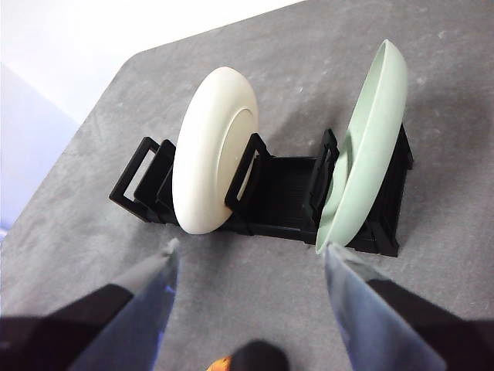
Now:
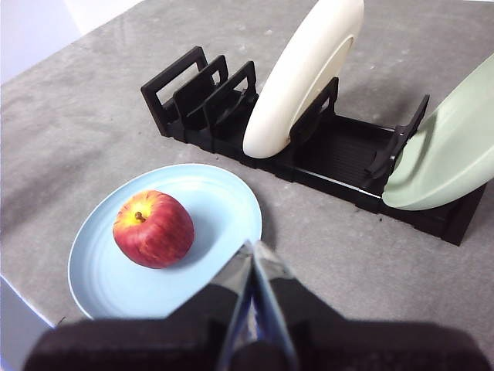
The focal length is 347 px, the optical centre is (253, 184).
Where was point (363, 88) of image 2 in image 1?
[296, 115]
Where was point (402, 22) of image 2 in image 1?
[321, 27]
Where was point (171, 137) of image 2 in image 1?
[152, 222]
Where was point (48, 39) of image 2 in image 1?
[53, 141]
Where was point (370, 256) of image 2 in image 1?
[325, 290]
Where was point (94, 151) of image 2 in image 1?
[98, 256]
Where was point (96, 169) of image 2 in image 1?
[103, 272]
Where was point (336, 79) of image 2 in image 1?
[255, 134]
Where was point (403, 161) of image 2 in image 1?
[334, 186]
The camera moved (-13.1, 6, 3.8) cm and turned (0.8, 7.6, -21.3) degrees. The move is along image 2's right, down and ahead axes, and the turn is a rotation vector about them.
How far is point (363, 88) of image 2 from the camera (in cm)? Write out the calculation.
Same point in image 1: (296, 115)
Lens distortion: small
Corrected for the turn = (296, 115) rotated by (-0.8, -7.6, 21.3) degrees = (272, 132)
Shift in x = 272 - 363 = -91 px
Pixels from centre = 272 - 253 = 19 px
Depth = (focal length * move right - pixels from centre * move ahead) / shift = (347 * (-13.1) - 19 * 3.8) / (-91) = (-4545.7 - 72.2) / (-91) = -4617.9 / (-91) = 50.7 cm
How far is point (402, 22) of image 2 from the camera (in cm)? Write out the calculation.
Same point in image 1: (321, 27)
Lens distortion: small
Corrected for the turn = (321, 27) rotated by (-0.8, -7.6, 21.3) degrees = (324, 63)
Shift in x = 324 - 402 = -78 px
Pixels from centre = 324 - 253 = 71 px
Depth = (focal length * move right - pixels from centre * move ahead) / shift = (347 * (-13.1) - 71 * 3.8) / (-78) = (-4545.7 - 269.8) / (-78) = -4815.5 / (-78) = 61.7 cm
